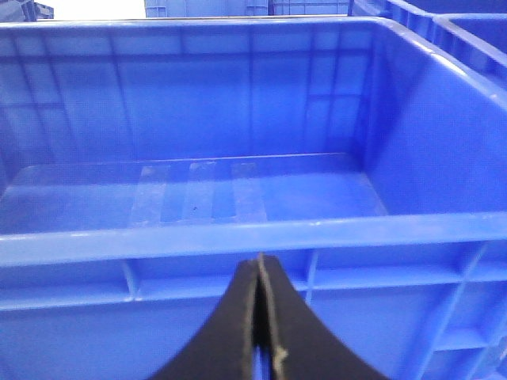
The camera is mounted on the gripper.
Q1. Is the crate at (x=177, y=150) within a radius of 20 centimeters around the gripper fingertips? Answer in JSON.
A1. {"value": false}

